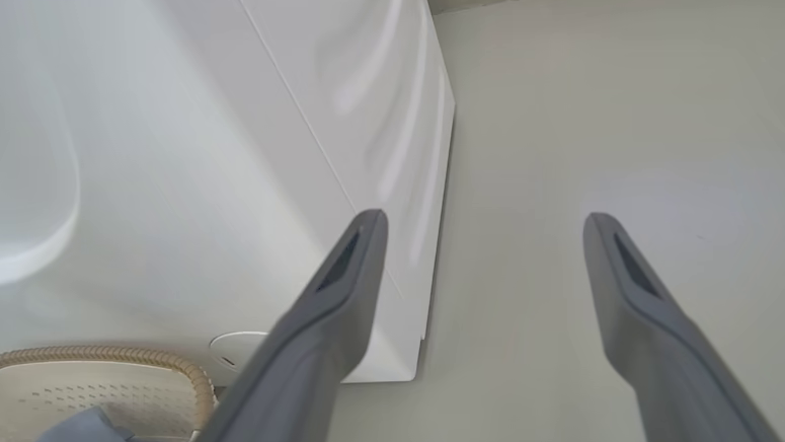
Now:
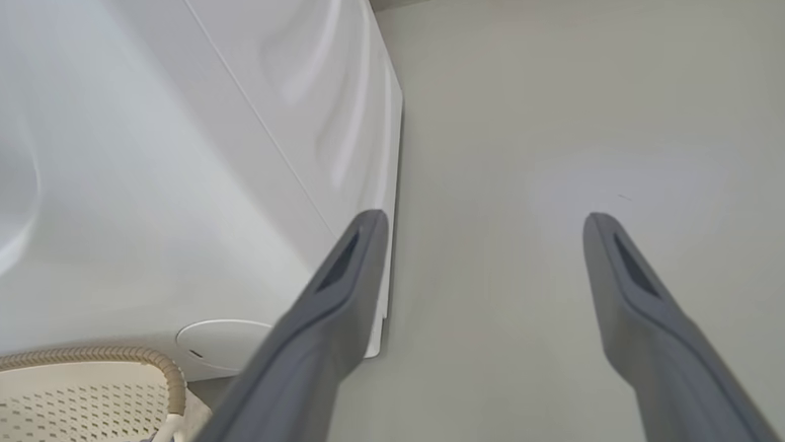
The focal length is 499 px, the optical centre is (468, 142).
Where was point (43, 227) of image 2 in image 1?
[82, 226]
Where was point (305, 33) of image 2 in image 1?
[362, 37]
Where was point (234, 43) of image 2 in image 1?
[289, 46]
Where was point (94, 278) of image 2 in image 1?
[131, 280]
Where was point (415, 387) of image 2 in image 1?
[452, 420]
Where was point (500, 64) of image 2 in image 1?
[558, 76]
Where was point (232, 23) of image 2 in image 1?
[289, 25]
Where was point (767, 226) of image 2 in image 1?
out of view
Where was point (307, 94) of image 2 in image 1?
[361, 102]
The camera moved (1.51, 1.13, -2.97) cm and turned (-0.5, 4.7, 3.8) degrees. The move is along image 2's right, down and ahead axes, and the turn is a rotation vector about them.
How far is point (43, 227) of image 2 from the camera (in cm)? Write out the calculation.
Match in image 1: (82, 226)
Lens distortion: too large to triangulate
Estimated depth ~ 30.5 cm
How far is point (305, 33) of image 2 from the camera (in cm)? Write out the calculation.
Match in image 1: (362, 37)
Lens distortion: small
Corrected for the turn = (362, 37) rotated by (0.5, -4.7, -3.8) degrees = (311, 39)
Shift in x = 311 - 305 = 6 px, too small to triangulate
Estimated depth ~ 40.5 cm
